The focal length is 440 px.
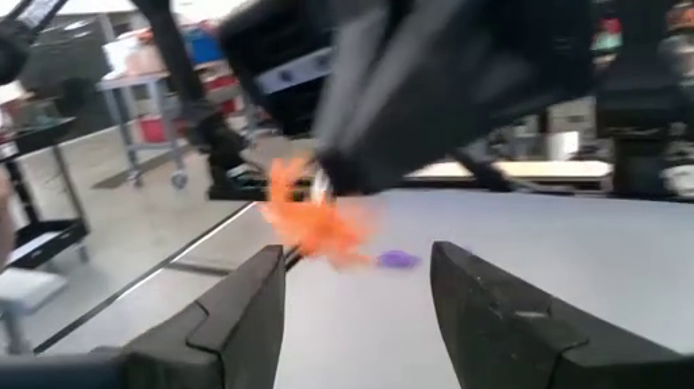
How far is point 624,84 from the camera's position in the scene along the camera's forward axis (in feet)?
1.529

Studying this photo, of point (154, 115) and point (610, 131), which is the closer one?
point (610, 131)

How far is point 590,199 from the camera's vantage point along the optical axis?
55.4 centimetres

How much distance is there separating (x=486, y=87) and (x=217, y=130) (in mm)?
683

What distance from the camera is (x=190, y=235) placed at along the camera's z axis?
2.698 meters

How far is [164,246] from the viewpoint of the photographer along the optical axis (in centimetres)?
259.7

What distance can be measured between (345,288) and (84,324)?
6.413 ft

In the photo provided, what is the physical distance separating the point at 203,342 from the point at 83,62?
13.695 feet

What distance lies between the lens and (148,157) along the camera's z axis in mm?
4060

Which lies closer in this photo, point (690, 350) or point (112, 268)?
point (690, 350)

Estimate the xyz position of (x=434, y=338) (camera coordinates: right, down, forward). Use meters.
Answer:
(0.070, 0.116, 0.362)

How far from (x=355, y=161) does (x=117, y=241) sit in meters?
3.099

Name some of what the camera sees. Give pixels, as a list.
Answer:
- small orange plastic trinket (314, 223)

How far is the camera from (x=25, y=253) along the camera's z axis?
2317 millimetres

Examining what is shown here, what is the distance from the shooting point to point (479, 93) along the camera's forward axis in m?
0.093

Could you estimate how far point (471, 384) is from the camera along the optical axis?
0.283 ft

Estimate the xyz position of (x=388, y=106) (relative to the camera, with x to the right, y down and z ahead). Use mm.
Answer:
(8, -17, 84)

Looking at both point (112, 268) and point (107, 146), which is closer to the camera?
point (112, 268)
